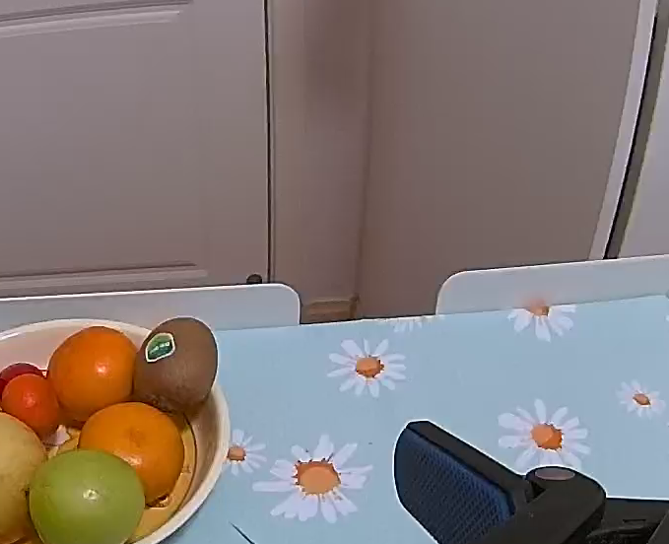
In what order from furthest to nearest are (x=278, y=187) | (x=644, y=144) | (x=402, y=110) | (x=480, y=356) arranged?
(x=278, y=187), (x=402, y=110), (x=644, y=144), (x=480, y=356)

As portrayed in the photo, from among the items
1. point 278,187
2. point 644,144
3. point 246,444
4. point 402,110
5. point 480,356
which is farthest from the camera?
point 278,187

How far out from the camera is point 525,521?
9.0 cm

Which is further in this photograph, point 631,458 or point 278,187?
point 278,187

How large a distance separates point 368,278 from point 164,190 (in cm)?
46.0

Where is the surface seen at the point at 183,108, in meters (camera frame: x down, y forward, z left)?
(-0.304, 1.328, 0.274)

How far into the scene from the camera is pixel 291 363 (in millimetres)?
502

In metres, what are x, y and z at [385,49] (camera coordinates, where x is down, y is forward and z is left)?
(-0.380, 1.239, -0.099)

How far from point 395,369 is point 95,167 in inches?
40.35

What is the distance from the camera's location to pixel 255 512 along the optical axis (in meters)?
0.398

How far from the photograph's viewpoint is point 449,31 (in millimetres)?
946

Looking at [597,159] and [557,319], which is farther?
[597,159]

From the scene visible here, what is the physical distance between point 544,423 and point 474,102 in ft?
1.725

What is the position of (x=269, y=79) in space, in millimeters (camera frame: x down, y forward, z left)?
(-354, 1326, 112)

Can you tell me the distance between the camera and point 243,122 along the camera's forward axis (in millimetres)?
1367

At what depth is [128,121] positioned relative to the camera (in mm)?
1318

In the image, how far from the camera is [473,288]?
0.547 meters

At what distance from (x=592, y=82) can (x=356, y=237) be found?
3.200 feet

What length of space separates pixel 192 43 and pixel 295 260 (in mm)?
524

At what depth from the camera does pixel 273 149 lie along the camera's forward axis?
141.3 cm

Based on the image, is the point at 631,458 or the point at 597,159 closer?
the point at 631,458

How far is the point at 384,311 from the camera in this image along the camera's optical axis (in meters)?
1.429

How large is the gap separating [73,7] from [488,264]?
826mm
